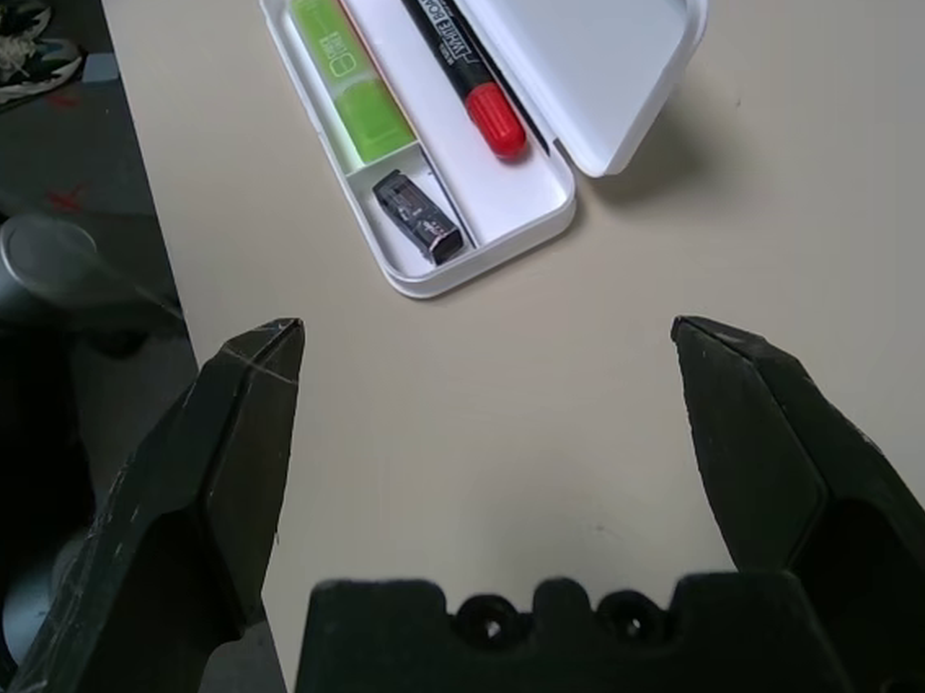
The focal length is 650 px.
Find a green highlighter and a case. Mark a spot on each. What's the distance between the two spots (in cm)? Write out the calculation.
Green highlighter: pixel (367, 108), depth ~ 29.1 cm
Case: pixel (584, 7), depth ~ 24.0 cm
Difference in the image plane ~ 9.0 cm
Depth difference = 29.1 - 24.0 = 5.1 cm
Total distance = sqrt(difference in the image plane**2 + depth difference**2) = sqrt(9.0**2 + 5.1**2) = 10.3 cm
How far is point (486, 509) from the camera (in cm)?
23.2
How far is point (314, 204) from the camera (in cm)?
29.1
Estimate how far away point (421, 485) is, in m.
0.24
